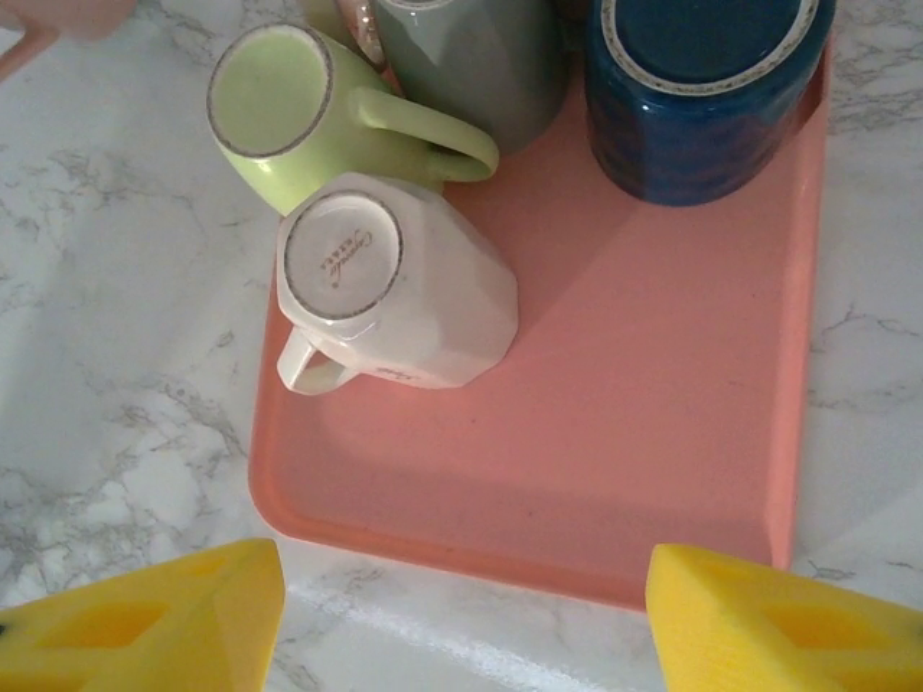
Should a gripper that must stay clear of the grey mug at (x=482, y=61) avoid moving right from the green mug at (x=303, y=114), as seen by the camera? Format: JSON -> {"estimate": "yes"}
With the gripper at the image centre, which of its sides is less likely to bump the pink tray at (x=636, y=421), right or left? Format: JSON -> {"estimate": "left"}
Scanning upward from the bottom edge of the image, which of the grey mug at (x=482, y=61) or the white mug at (x=392, y=289) do you hit first? Format: JSON -> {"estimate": "the white mug"}
Going sideways from the left border of the picture to the green mug at (x=303, y=114), would the path cross the grey mug at (x=482, y=61)'s horizontal position? Format: JSON -> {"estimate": "no"}
